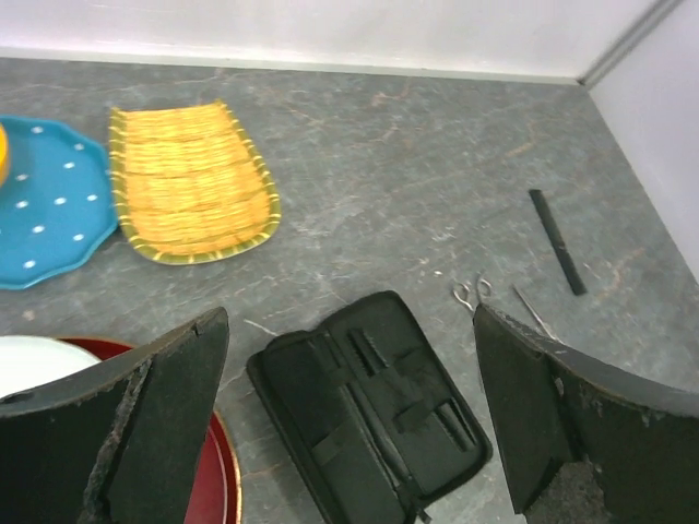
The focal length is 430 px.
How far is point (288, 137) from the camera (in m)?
0.583
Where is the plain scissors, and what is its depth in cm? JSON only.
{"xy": [460, 289], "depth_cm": 56.9}
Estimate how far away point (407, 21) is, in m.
0.648
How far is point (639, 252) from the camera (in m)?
0.714
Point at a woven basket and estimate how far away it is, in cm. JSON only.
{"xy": [194, 191], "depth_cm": 49.9}
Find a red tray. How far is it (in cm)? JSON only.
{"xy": [214, 501], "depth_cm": 37.8}
